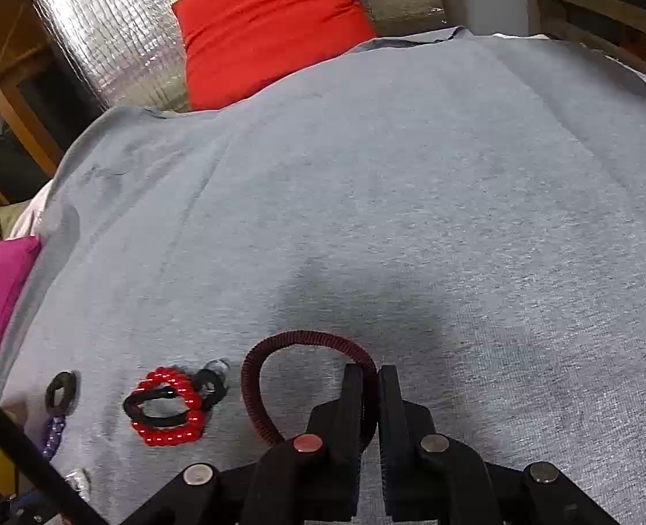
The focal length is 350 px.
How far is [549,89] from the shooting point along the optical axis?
0.234 metres

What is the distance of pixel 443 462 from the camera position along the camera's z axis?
2.63 inches

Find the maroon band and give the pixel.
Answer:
[297, 383]

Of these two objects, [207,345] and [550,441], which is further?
[207,345]

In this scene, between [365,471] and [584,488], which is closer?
[584,488]

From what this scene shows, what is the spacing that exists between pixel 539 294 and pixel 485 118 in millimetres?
163

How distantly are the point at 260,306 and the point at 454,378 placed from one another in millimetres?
116

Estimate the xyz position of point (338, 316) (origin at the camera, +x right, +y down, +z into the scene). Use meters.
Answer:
(0.008, 0.027, 0.178)

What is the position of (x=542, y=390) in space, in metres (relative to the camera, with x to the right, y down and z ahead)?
(0.087, 0.051, 0.115)

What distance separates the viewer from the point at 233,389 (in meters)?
0.174

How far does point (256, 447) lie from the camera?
149 mm

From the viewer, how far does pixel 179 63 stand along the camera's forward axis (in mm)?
790

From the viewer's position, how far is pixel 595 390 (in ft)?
0.341

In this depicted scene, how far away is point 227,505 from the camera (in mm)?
64

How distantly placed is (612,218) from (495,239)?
73mm

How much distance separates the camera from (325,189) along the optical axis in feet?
0.823

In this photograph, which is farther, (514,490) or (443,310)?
(443,310)

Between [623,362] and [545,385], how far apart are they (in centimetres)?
3.9
